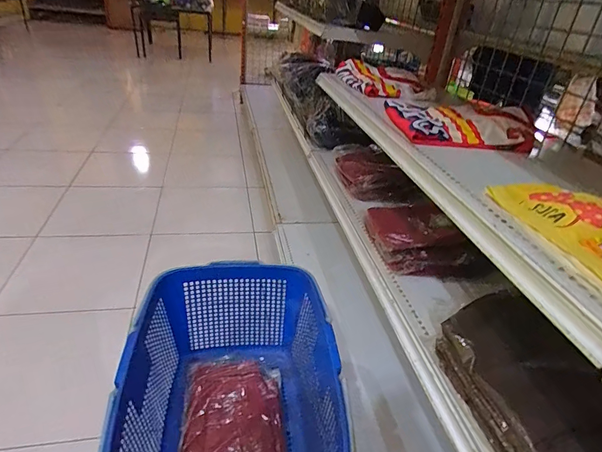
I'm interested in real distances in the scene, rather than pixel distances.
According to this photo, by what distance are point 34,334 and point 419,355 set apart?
1.117 m

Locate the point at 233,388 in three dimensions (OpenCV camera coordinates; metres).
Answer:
(-0.124, 0.298, 0.709)

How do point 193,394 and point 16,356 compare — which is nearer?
point 193,394

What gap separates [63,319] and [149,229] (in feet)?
1.542

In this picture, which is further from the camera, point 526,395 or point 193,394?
point 193,394

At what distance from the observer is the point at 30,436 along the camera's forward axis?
993 mm

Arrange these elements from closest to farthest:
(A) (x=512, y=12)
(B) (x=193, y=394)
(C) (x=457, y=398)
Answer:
(C) (x=457, y=398) → (B) (x=193, y=394) → (A) (x=512, y=12)

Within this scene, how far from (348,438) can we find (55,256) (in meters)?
1.400

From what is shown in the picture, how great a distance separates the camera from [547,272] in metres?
0.365

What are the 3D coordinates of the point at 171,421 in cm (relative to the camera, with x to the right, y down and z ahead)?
(-21.5, 32.4, 63.9)

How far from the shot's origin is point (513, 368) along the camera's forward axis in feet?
1.610

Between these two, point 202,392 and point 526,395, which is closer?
point 526,395

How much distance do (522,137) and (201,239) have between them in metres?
1.279

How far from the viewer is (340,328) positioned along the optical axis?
3.084ft

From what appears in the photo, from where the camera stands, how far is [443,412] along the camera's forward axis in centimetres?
50.7

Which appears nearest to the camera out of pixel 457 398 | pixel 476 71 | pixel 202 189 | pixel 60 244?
pixel 457 398

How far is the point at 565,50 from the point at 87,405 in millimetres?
1421

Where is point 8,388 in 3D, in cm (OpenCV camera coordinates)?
(-78.5, 43.7, 103.6)

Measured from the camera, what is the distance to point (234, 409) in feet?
2.228

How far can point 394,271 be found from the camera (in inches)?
28.47

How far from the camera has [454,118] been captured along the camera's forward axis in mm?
702

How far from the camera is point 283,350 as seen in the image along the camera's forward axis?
2.601 ft

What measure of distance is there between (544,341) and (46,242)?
64.24 inches
